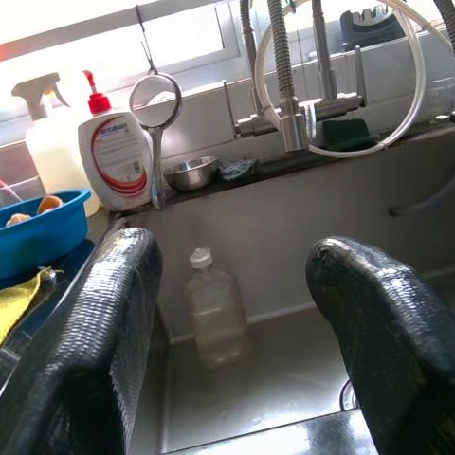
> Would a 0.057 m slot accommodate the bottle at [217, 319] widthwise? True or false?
false
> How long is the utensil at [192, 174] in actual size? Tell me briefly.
0.075 m or so.
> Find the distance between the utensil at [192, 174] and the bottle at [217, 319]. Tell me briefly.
0.204 m or so.
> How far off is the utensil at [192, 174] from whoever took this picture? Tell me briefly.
Maybe 0.531 m.
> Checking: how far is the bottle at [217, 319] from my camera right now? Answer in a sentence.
It's about 0.522 m away.
